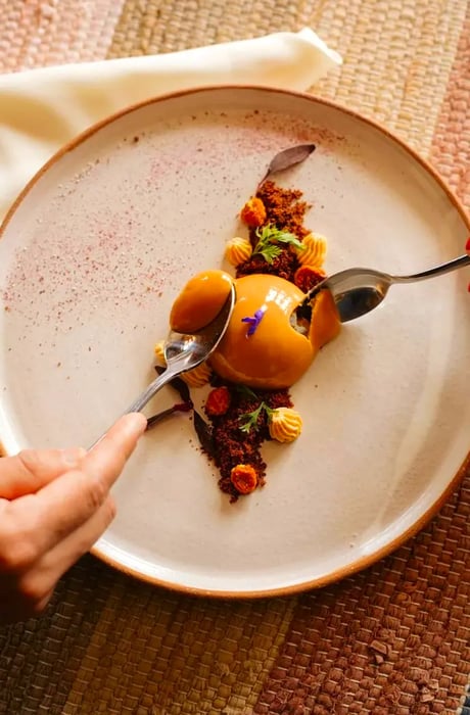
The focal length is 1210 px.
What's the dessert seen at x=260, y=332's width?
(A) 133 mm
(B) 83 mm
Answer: B
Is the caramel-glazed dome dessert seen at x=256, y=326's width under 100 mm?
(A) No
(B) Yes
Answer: B
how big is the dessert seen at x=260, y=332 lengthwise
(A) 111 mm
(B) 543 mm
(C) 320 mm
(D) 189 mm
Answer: D
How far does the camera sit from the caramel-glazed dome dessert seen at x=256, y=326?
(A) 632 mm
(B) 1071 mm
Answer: A
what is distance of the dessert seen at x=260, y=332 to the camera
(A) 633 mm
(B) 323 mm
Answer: A
